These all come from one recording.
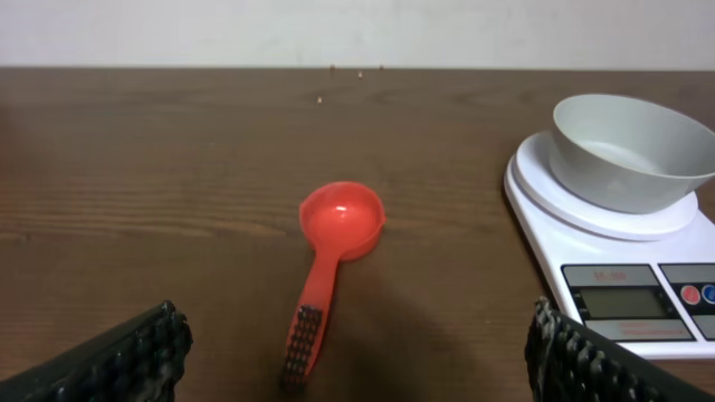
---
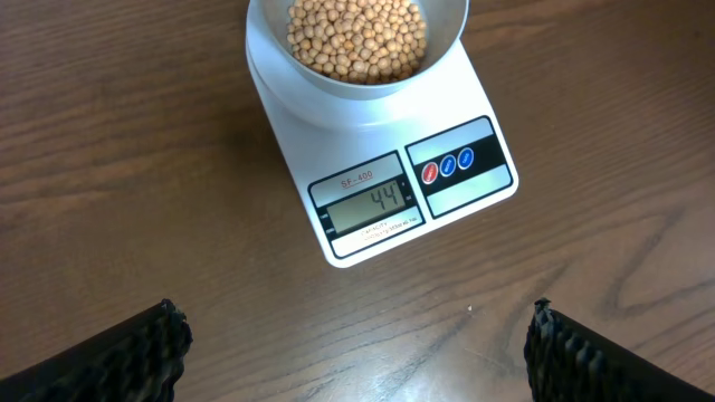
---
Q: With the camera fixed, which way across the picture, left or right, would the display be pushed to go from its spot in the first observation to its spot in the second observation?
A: left
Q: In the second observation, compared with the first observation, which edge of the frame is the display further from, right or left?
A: right
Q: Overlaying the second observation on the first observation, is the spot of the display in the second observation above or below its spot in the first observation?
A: above
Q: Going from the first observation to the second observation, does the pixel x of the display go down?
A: yes
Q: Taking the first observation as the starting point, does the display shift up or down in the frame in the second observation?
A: up
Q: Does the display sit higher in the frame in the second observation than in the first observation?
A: yes
